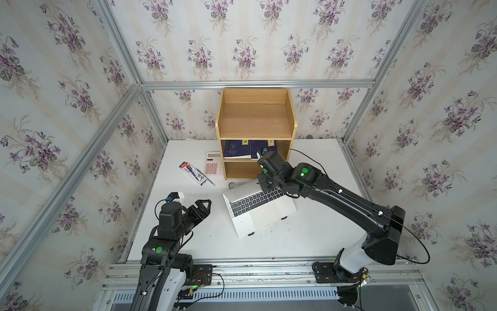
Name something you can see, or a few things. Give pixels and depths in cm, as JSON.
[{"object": "pink calculator", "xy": [213, 166], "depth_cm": 106.7}, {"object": "aluminium frame profile", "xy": [140, 86], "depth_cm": 94.1}]
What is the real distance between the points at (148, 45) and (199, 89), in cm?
28.9
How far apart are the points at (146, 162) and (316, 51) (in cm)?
104.9
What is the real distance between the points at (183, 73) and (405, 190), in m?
1.17
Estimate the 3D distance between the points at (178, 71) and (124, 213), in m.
0.72
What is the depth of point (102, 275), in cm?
72.7
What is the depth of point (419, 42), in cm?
75.8
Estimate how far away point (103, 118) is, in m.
0.74
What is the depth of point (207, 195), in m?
0.98
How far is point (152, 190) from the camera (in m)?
1.00
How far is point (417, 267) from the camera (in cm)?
76.6
